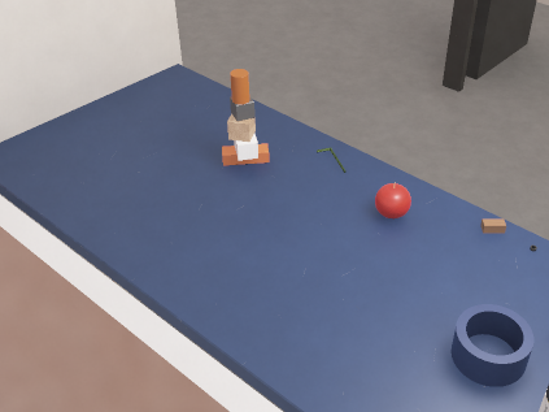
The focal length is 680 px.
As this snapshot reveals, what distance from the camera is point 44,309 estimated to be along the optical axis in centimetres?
56.7

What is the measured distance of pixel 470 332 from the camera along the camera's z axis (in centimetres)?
93.4

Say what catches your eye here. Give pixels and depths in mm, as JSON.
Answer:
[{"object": "cube", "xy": [240, 129], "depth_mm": 1219}, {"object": "cylinder", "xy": [239, 86], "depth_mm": 1171}]

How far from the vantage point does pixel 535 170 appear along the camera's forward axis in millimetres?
2282

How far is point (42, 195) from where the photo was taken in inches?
48.13

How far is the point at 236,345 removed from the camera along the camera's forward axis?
37.34 inches
